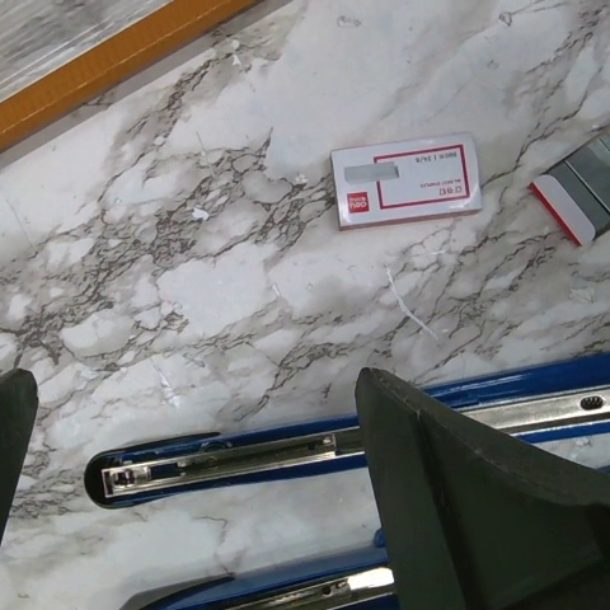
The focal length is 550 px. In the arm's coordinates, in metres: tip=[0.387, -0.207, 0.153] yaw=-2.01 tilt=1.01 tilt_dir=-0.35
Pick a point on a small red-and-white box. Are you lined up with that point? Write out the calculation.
Small red-and-white box: pixel (404, 181)
Spot straight below the gripper: (244, 382)
Offset right in the image ≈ 0.081 m
Offset up in the image ≈ 0.098 m
Image right, in the arm's axes = (cos(yaw), sin(yaw)) = (cos(-2.01), sin(-2.01)) = (-0.425, -0.905)
Image up, in the arm's axes = (-sin(yaw), cos(yaw)) = (0.905, -0.425)
Move = offset right * image right + offset up * image up = 0.081 * (-0.425, -0.905) + 0.098 * (0.905, -0.425) = (0.054, -0.115) m
New position = tip + move = (0.387, -0.207) + (0.054, -0.115) = (0.441, -0.322) m
Length of the move = sqrt(0.054^2 + (-0.115)^2) = 0.127 m
Lined up (within 0.02 m)? 0.127 >= 0.02, so no
